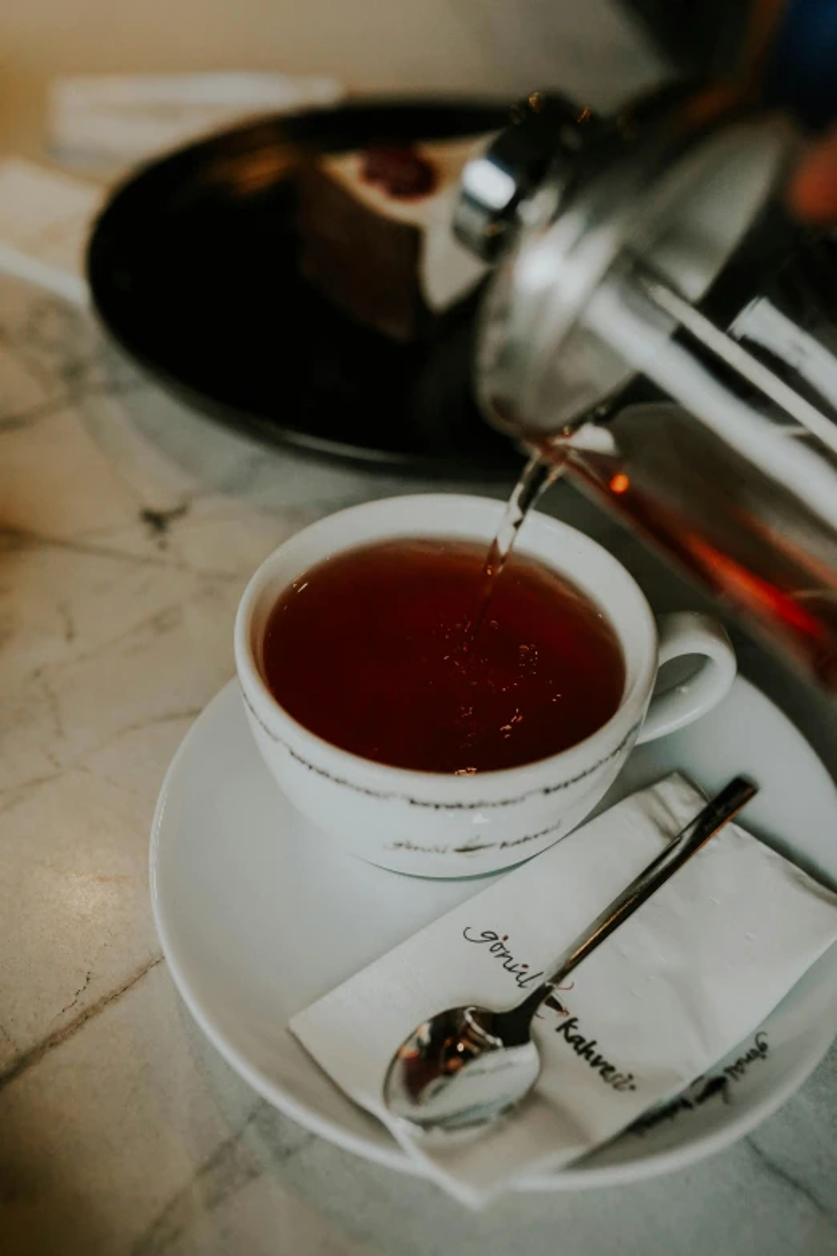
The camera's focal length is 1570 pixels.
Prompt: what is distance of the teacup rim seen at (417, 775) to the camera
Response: Roughly 34.3 centimeters.

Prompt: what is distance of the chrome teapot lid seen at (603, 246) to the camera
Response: 32.8 centimeters.

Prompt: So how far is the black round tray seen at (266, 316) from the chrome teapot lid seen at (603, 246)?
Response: Just about 28.4 centimeters.

